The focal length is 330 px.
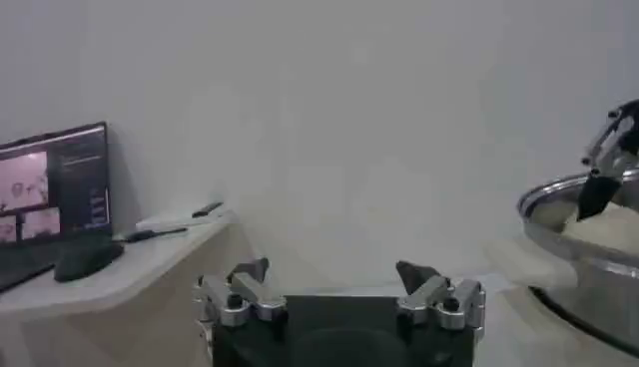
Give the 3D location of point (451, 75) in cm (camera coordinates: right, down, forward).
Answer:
(24.6, -21.2, 61.6)

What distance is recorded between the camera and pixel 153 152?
0.73 m

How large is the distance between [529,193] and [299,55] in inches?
18.94

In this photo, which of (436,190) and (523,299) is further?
(436,190)

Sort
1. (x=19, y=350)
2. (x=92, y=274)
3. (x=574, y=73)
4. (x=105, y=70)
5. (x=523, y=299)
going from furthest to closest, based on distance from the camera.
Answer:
(x=19, y=350) > (x=105, y=70) > (x=574, y=73) > (x=92, y=274) > (x=523, y=299)

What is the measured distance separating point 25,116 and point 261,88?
0.58m

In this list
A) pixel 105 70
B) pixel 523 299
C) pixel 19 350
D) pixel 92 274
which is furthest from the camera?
pixel 19 350

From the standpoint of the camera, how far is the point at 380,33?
2.052 feet

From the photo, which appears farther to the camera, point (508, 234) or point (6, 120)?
point (6, 120)

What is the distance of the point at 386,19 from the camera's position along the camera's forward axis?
0.62 metres

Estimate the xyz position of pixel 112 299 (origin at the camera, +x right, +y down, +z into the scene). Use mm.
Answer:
(-245, 132, 385)

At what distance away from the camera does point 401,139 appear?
25.44 inches

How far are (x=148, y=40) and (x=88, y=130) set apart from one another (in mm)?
239

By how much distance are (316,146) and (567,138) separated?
0.47 metres

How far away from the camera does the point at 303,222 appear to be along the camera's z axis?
698 millimetres

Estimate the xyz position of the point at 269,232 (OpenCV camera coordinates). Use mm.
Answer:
(-111, 97, 712)

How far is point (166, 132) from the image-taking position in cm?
71.8

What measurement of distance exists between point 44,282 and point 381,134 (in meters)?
0.60

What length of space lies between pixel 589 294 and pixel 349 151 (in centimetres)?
46.7

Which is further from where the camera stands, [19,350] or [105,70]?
[19,350]

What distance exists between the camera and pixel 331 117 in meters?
0.66

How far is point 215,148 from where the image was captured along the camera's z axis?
2.316 feet

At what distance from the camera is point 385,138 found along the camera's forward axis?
2.134ft
